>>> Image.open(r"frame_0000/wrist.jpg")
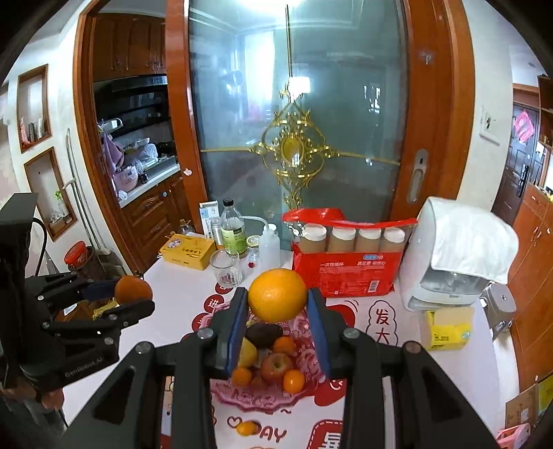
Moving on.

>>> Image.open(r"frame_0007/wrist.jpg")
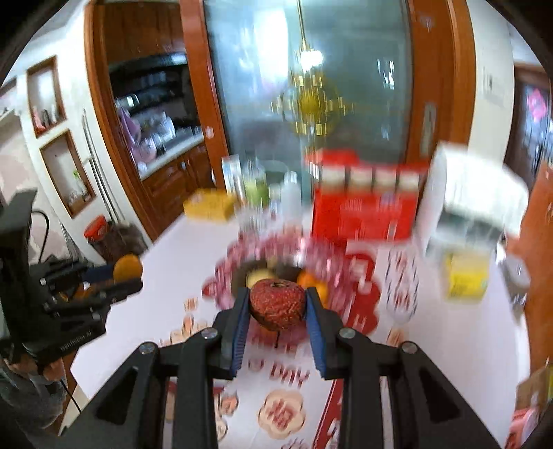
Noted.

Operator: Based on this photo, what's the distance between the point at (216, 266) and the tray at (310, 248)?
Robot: About 25.1 cm
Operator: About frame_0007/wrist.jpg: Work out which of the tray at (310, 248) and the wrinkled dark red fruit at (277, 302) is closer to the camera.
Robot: The wrinkled dark red fruit
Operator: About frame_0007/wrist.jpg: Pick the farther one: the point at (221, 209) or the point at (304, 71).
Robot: The point at (221, 209)
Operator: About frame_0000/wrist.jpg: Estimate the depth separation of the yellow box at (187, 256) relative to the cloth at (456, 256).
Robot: About 31.0 cm
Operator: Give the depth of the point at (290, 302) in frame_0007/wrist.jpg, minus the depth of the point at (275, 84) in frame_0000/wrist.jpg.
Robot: -33.7 cm
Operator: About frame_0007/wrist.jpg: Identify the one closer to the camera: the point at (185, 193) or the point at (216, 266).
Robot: The point at (216, 266)
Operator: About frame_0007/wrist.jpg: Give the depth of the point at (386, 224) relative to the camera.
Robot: About 49.7 cm
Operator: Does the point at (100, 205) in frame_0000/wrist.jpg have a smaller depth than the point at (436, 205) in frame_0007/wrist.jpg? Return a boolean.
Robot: False
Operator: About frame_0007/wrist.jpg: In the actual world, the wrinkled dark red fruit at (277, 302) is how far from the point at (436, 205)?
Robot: About 47.7 cm
